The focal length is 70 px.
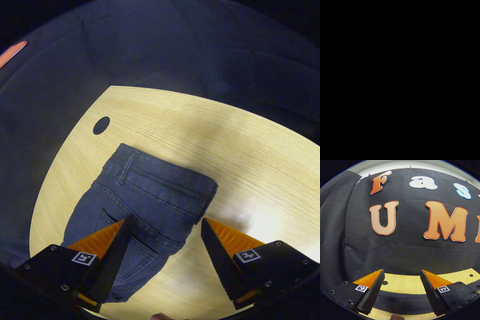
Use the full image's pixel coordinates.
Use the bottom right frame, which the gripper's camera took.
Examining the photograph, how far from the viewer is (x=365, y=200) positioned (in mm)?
560

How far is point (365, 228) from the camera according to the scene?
0.613 meters

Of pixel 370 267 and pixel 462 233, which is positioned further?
pixel 370 267

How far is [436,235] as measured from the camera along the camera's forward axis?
0.484m

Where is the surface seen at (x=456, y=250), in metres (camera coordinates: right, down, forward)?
(0.482, 0.097, 0.471)

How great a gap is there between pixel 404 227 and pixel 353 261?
2.207 feet

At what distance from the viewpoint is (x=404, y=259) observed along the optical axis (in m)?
0.567

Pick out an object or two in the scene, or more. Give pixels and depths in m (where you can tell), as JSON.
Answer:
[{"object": "jeans", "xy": [401, 300]}, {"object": "table", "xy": [403, 283], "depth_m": 0.474}]

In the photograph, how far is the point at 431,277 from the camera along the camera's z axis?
104mm

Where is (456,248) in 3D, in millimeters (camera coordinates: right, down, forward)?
(488, 81, 466)

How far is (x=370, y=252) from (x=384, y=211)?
1.495 ft

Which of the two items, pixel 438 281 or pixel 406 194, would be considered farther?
pixel 406 194

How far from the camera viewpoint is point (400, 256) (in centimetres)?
56.9

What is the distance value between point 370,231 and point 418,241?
0.434m

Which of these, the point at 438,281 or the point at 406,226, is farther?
the point at 406,226

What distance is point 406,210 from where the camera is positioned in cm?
50.0

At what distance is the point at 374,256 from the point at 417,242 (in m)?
0.428

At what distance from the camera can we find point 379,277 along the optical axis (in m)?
0.111
